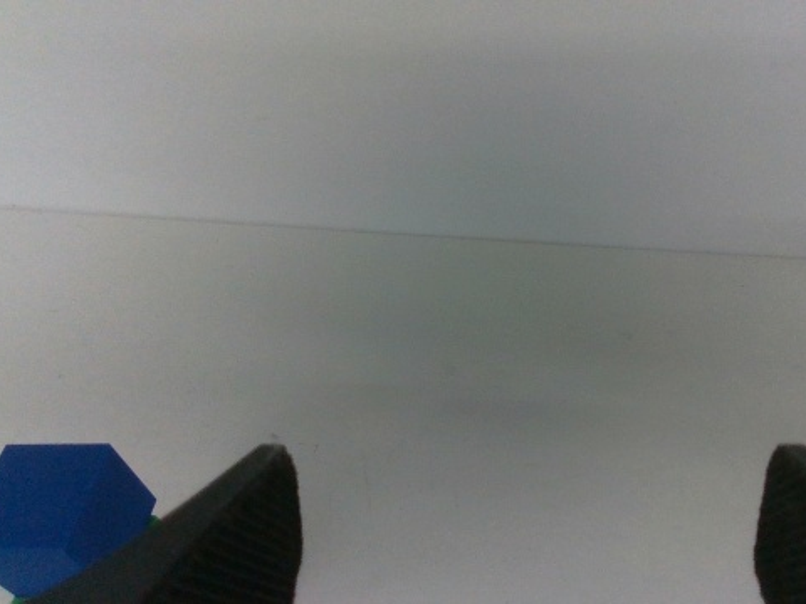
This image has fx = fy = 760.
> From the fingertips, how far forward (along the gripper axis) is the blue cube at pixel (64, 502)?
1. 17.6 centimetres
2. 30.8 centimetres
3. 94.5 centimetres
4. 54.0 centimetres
1
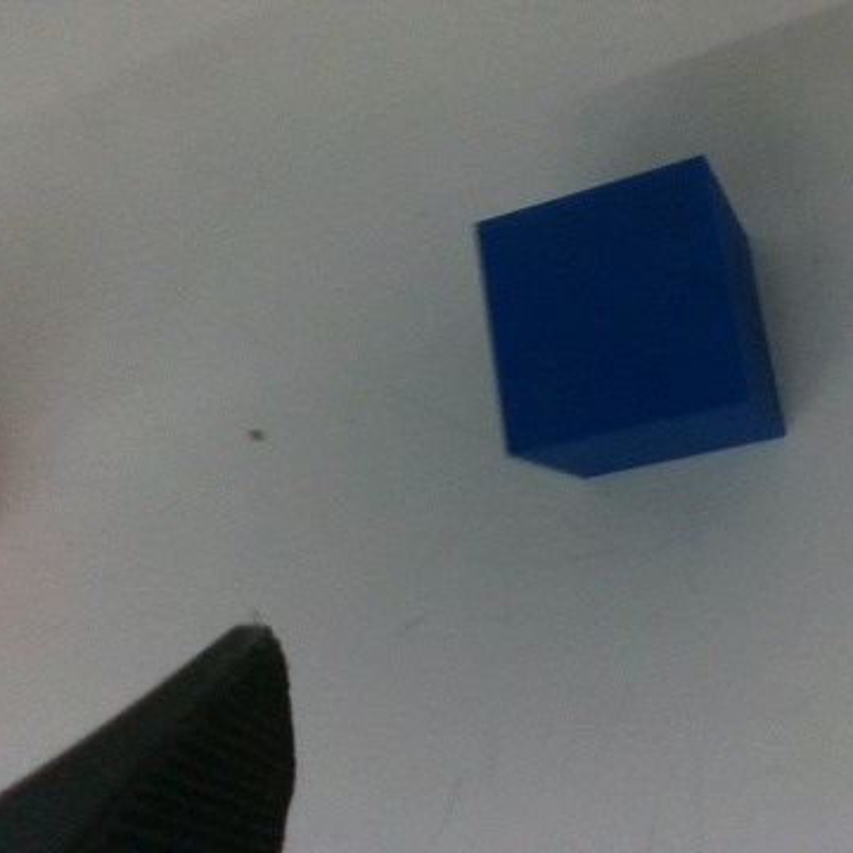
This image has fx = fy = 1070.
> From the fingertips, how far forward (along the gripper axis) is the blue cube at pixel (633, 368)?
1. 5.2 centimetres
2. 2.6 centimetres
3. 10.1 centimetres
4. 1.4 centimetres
3
